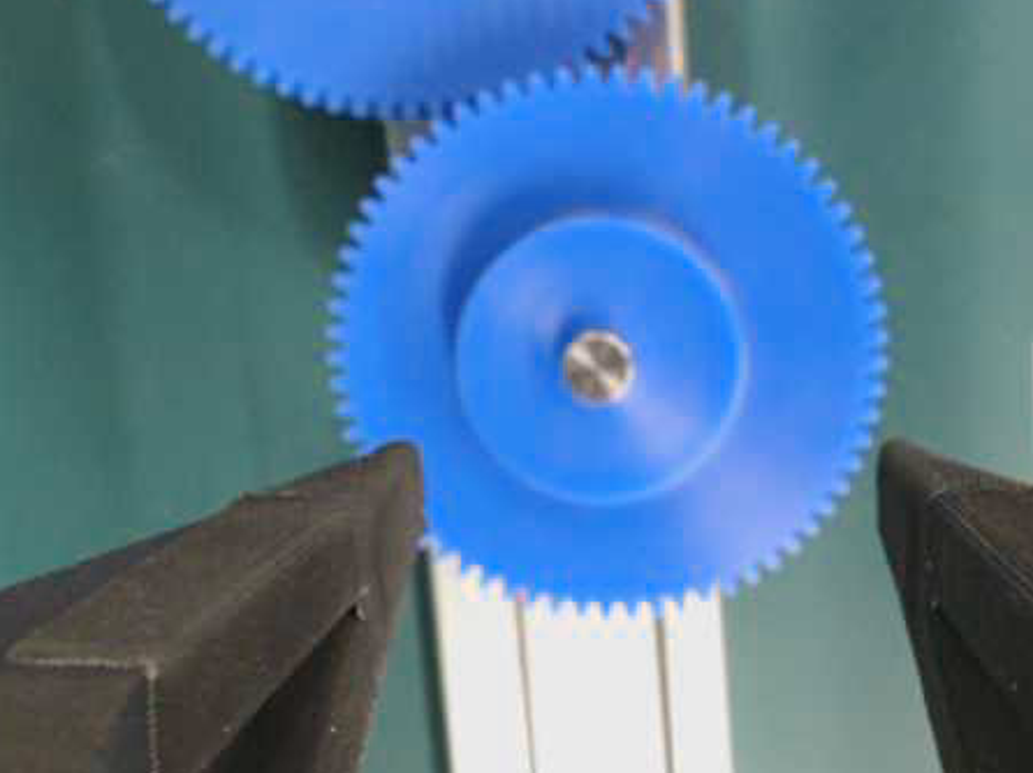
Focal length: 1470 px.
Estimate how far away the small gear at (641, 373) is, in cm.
26.7
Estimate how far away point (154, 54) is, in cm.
32.8
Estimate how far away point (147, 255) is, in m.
0.336
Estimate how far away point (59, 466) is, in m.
0.347
